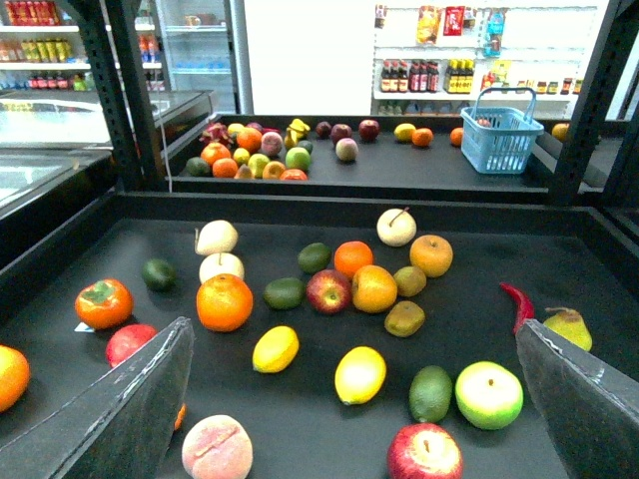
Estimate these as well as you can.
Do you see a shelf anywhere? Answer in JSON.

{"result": true}

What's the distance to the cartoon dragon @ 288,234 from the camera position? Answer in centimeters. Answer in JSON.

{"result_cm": null}

